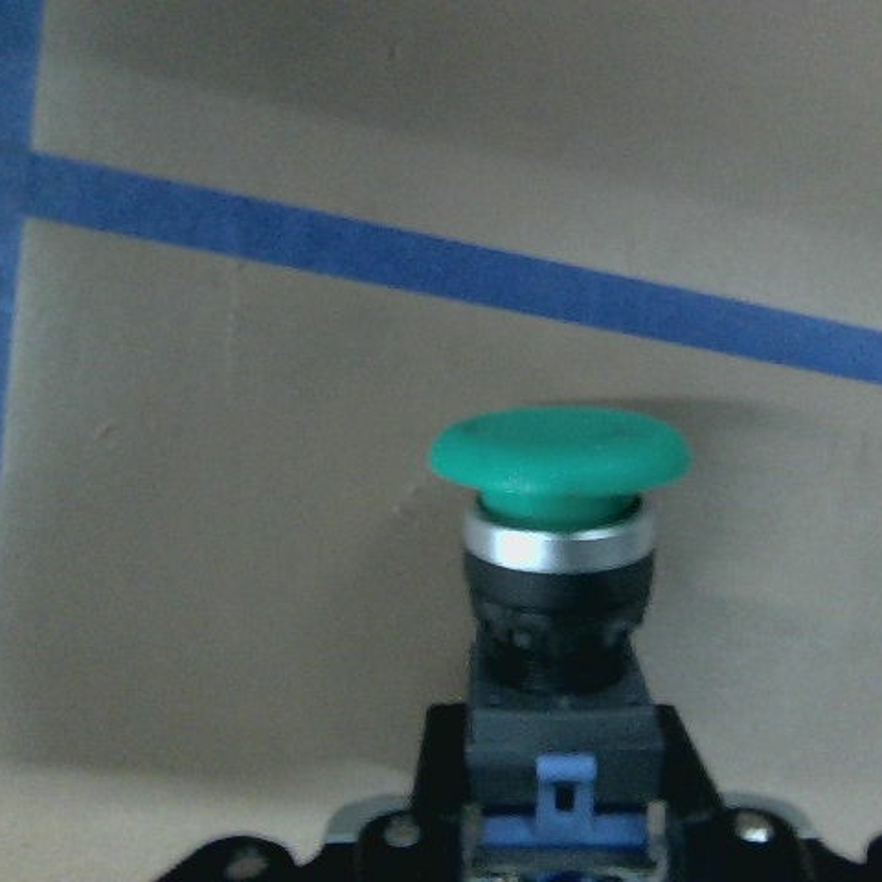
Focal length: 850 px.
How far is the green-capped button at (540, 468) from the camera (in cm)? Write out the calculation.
True span: about 4.1 cm
Endpoints: (432, 468), (686, 468)
Span in the image = 686 - 432 = 254 px
Distance from the camera = focal length * true span / span in the image = 850 * 4.1 / 254 = 13.7 cm
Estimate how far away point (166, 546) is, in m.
0.146
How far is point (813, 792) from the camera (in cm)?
18.0
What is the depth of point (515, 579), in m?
0.129
